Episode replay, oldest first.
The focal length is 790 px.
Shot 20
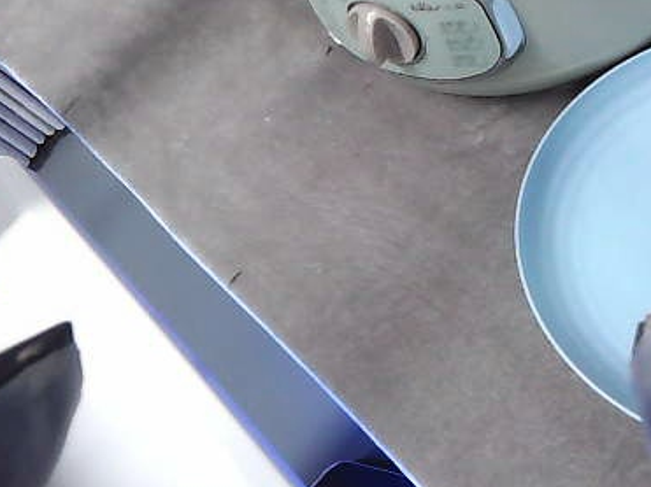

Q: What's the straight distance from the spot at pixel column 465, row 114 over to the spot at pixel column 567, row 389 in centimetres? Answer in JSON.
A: {"estimate_cm": 16.4}
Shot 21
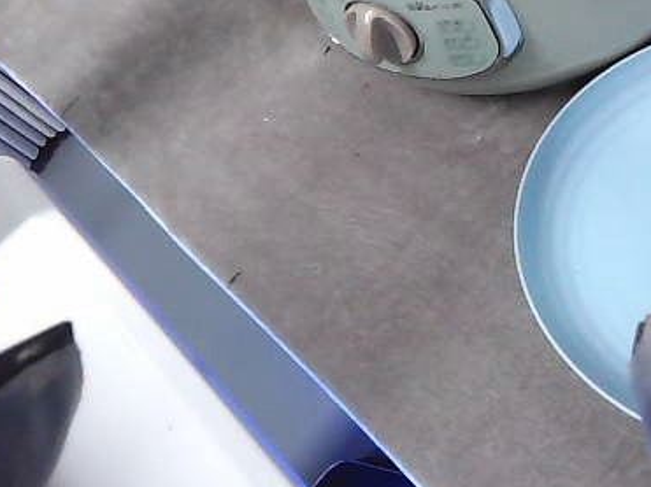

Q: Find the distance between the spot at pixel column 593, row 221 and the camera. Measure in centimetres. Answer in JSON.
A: {"estimate_cm": 37.7}
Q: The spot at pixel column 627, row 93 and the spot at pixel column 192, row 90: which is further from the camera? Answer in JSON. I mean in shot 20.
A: {"estimate": "spot at pixel column 192, row 90"}
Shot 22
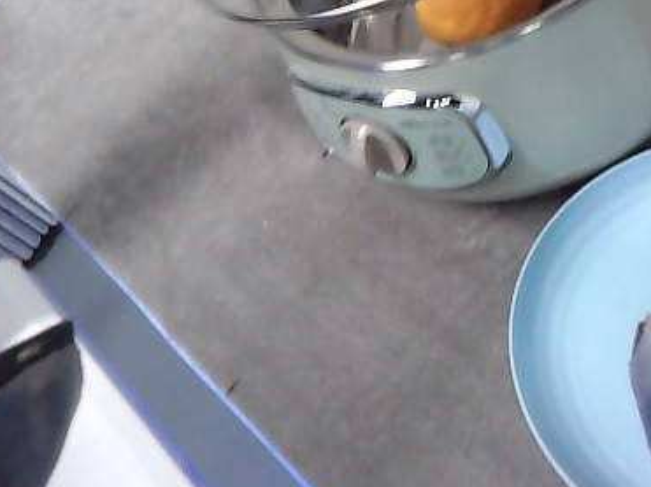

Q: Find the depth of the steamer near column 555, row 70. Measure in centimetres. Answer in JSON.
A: {"estimate_cm": 34.1}
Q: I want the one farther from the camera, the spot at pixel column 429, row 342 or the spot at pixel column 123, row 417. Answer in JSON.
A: {"estimate": "spot at pixel column 123, row 417"}
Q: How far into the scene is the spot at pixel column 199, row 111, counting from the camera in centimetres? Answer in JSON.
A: {"estimate_cm": 60.0}
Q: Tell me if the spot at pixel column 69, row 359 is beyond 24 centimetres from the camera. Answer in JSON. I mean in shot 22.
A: {"estimate": false}
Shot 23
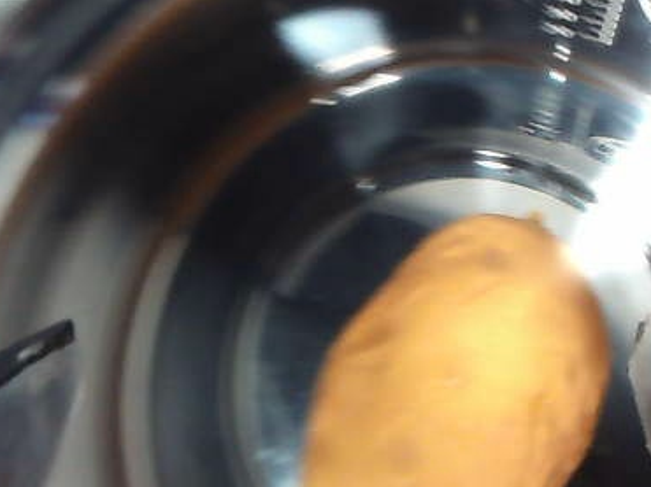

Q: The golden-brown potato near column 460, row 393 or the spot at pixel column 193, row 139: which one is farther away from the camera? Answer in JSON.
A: {"estimate": "spot at pixel column 193, row 139"}
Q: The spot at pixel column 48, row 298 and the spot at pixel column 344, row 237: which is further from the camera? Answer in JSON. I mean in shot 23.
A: {"estimate": "spot at pixel column 344, row 237"}
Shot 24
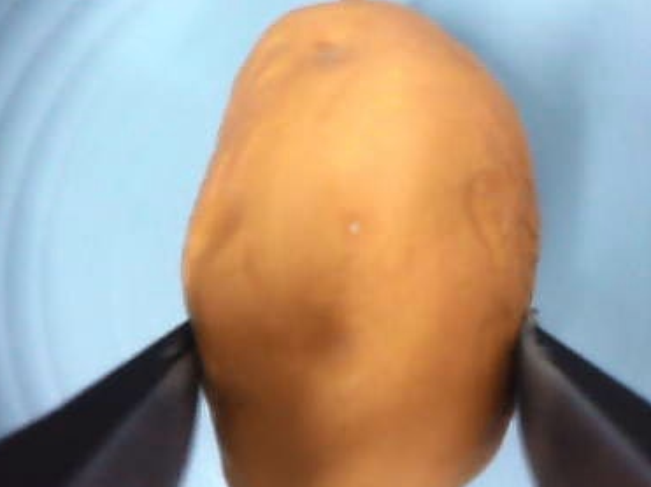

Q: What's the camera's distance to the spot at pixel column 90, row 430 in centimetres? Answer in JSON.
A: {"estimate_cm": 9.5}
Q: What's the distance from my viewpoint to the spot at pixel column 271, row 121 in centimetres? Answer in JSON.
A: {"estimate_cm": 11.2}
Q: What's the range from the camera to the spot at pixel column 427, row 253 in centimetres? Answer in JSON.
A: {"estimate_cm": 10.6}
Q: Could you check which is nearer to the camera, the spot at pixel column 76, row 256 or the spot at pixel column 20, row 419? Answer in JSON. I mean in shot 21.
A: {"estimate": "spot at pixel column 20, row 419"}
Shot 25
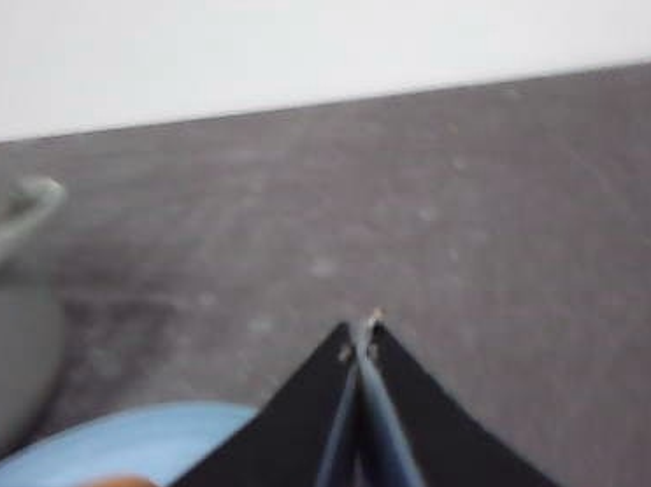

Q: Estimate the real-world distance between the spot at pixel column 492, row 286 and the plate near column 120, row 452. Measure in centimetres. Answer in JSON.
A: {"estimate_cm": 21.4}
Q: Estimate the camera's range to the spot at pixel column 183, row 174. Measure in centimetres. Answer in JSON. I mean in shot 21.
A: {"estimate_cm": 51.3}
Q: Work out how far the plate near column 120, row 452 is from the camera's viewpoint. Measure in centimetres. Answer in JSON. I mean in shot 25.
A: {"estimate_cm": 37.2}
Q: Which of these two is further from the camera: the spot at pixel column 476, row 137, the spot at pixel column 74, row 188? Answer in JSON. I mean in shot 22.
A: {"estimate": "spot at pixel column 74, row 188"}
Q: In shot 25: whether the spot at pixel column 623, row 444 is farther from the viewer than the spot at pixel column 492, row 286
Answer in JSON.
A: {"estimate": false}
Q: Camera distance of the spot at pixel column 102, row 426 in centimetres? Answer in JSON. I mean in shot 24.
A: {"estimate_cm": 9.6}
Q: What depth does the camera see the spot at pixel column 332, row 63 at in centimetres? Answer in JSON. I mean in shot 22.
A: {"estimate_cm": 36.7}
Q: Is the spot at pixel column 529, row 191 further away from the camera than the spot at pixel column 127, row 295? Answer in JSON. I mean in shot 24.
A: {"estimate": false}
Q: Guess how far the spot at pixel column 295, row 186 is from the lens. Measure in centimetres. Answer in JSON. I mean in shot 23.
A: {"estimate_cm": 25.0}
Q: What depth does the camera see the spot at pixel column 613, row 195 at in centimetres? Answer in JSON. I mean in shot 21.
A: {"estimate_cm": 37.8}
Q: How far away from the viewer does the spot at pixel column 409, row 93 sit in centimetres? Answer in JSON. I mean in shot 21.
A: {"estimate_cm": 46.2}
